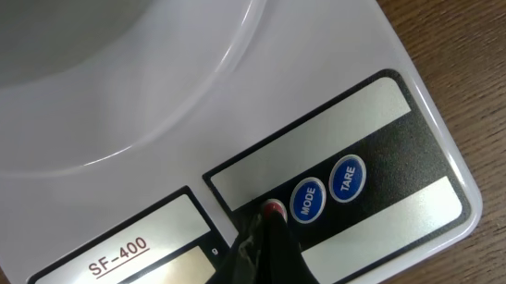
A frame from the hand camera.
In the wrist camera image, what side-to-side and up-down translation aligns the tool tip with the scale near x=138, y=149? I need it in cm.
Answer: left: 4.1, up: 2.2
Tell me how much farther the gripper must advance to line up with the scale. I need it in cm.
Answer: 1.1
